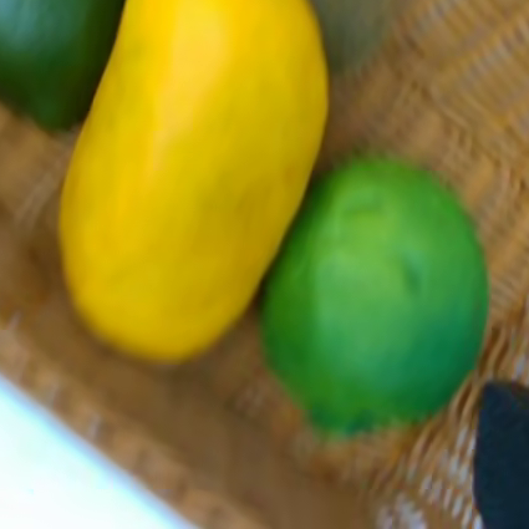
vertical fingertip jog to the yellow mango in wrist frame: Up: 1.0 in
the dark green avocado above/below tool axis (wrist cam): Up: 2.1 in
the dark green avocado left-right relation to gripper: Left
fingers to the dark green avocado forward along the tool axis: 4.1 in
remaining stroke from fingertips to the bright green round fruit: 3.3 in
the bright green round fruit lateral position vs fingertips: Right: 1.8 in
